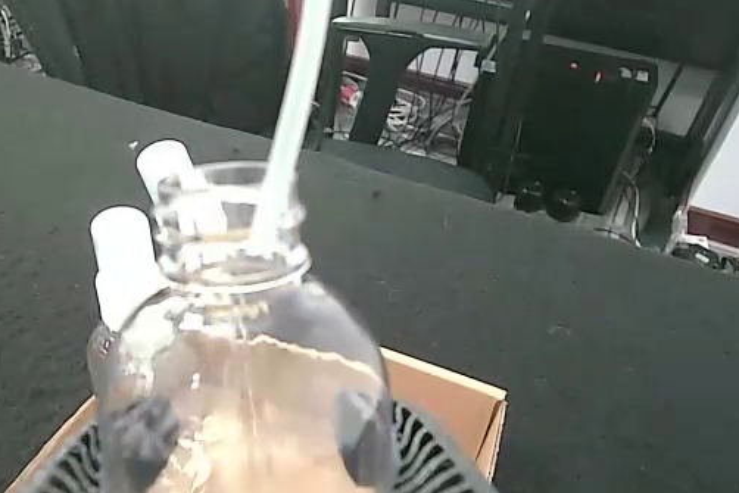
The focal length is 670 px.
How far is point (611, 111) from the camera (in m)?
1.534
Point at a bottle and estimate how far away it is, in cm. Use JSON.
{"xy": [245, 418], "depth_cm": 9.6}
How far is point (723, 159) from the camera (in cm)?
155.9
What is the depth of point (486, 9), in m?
1.158
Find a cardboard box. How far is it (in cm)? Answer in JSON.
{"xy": [467, 406], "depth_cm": 33.4}
